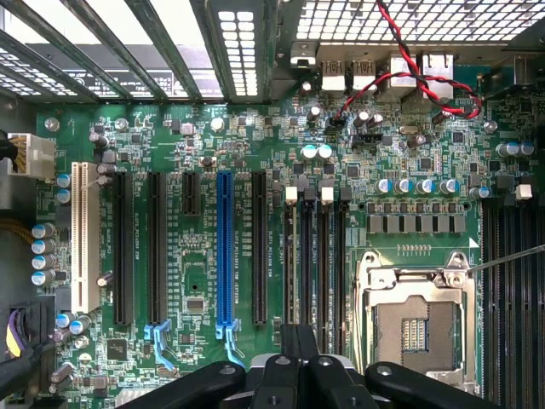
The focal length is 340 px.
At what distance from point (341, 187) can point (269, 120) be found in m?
0.061

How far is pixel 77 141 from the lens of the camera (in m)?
0.203

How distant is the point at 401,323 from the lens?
8.06 inches

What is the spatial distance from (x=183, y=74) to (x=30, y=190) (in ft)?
0.393

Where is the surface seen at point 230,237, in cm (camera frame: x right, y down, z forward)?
(-2.4, 1.7, 19.8)

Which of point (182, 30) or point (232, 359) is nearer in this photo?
point (232, 359)

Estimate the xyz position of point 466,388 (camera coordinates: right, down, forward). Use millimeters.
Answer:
(120, 111, 204)

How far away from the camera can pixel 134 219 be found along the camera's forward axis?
204mm

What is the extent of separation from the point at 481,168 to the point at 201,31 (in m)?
0.184

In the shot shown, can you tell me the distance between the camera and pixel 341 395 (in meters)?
0.089

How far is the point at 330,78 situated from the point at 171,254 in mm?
140

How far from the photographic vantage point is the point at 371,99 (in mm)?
207

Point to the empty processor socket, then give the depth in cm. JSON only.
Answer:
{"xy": [421, 320], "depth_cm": 20.6}

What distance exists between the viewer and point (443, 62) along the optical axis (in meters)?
0.179

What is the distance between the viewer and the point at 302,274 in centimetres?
20.5

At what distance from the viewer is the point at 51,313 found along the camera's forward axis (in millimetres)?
198
